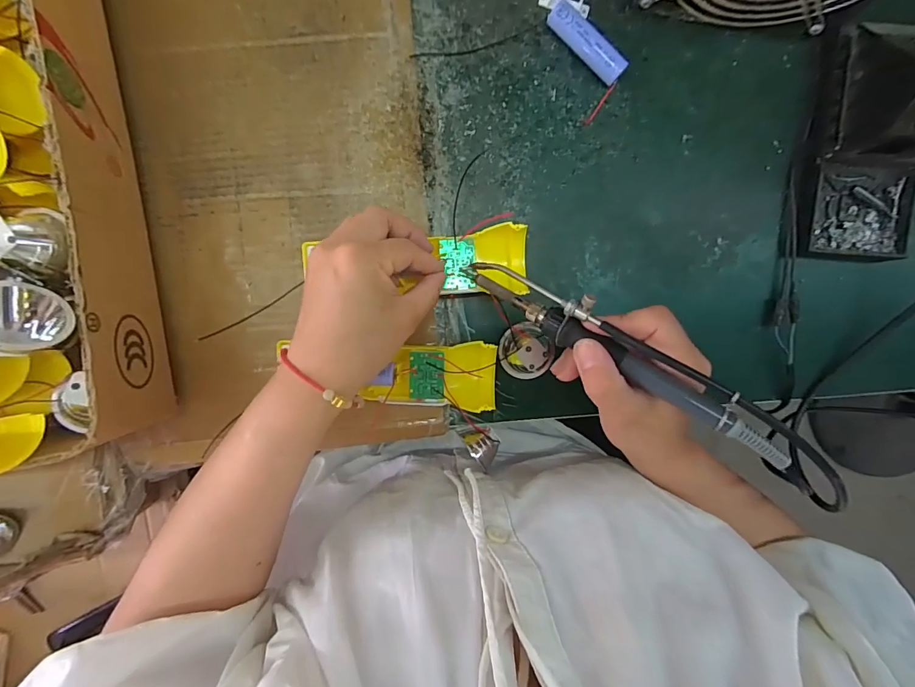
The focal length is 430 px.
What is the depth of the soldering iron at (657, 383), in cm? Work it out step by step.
Edges: (473, 263), (845, 489)
Real size parallel to the image plane: about 24.8 cm
Size in pixels = sqrt((845 - 473)^2 + (489 - 263)^2) = 435 px
Depth = focal length * real size / size in pixels = 430 * 24.8 / 435 = 24.5 cm
